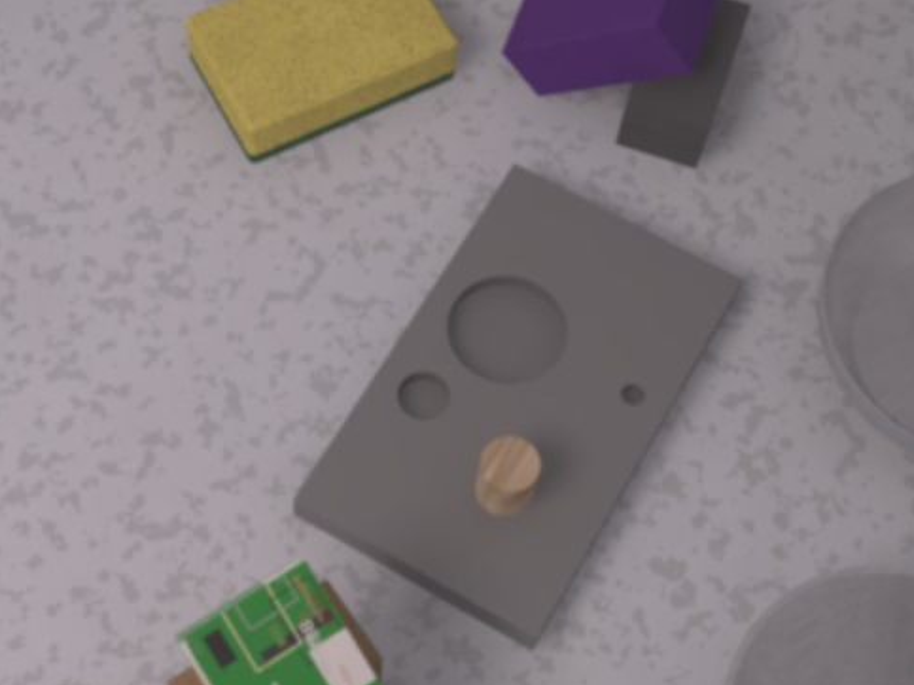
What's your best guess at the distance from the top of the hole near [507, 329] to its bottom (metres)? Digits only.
0.009
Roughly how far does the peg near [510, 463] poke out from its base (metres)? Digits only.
0.026
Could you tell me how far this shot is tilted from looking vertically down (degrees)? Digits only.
26
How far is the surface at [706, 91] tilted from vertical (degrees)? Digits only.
90
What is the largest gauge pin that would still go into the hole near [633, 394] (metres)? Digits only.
0.010
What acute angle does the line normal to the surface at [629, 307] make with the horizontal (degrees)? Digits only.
90
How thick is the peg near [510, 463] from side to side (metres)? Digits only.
0.022
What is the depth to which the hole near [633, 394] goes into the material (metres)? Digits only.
0.006
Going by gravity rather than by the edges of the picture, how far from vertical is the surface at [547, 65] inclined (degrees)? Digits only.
0
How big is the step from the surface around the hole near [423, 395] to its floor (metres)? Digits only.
0.008
